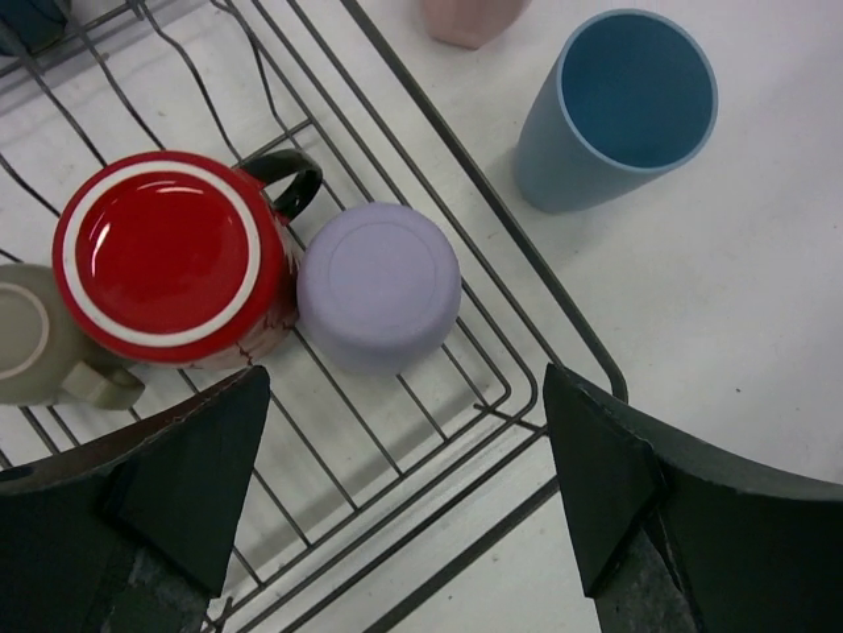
Which would a vertical shutter slit moving right-to-left across the frame expose last, the lavender tumbler or the red mug at <177, 264>?

the red mug

To stack the lavender tumbler on top of the light blue cup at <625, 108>, which way across the picture must the lavender tumbler be moved, right or left?

right

When passing the light blue cup over to the olive-green mug at <50, 363>, does the object travel rightward in the photo?

no

Were the red mug at <177, 264> swapped with the olive-green mug at <50, 363>, would the red mug at <177, 264> move toward the left side of the frame?

yes

Would the light blue cup need a longer hook than the lavender tumbler to pull it in to the camera?

yes

